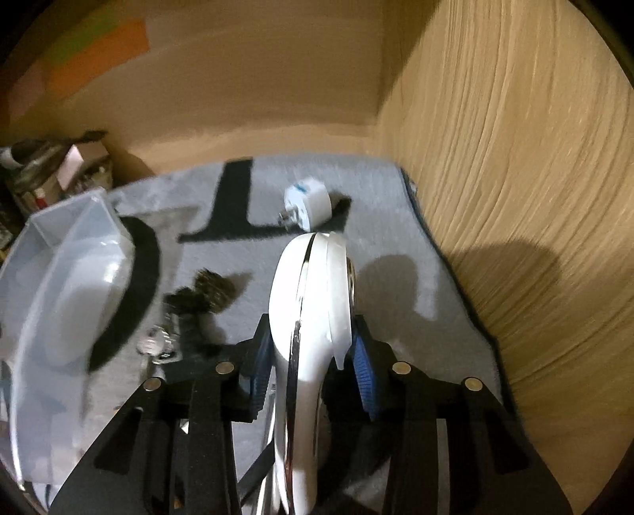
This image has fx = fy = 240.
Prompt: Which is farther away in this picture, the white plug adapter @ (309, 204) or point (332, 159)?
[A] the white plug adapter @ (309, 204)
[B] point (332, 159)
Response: B

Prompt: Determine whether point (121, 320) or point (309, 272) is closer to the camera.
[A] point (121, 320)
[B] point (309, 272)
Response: B

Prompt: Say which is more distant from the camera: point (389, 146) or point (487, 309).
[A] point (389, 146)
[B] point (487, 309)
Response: A

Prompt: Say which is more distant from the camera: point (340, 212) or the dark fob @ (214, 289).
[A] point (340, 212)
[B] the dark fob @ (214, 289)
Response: A

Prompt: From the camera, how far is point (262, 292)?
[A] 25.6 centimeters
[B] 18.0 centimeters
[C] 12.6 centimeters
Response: B

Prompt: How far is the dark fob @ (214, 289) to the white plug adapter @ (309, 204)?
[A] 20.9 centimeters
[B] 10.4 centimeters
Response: B

